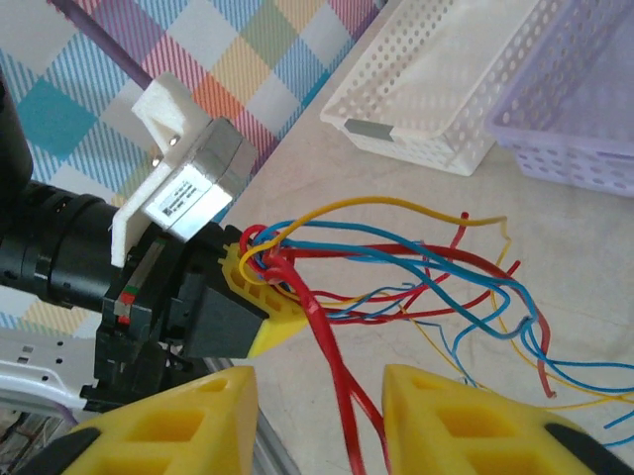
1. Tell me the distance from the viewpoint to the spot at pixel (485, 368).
approx. 313 mm
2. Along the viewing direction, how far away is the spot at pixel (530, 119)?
approx. 356 mm
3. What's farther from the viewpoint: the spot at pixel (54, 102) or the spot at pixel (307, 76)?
the spot at pixel (307, 76)
